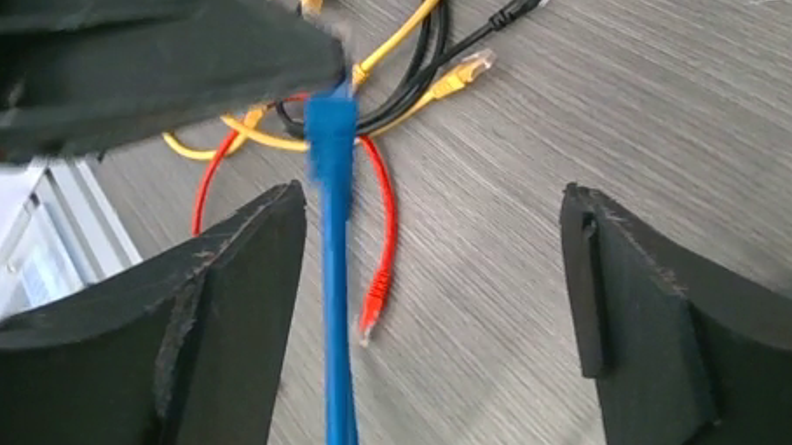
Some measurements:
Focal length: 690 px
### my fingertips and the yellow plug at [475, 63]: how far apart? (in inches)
9.4in.

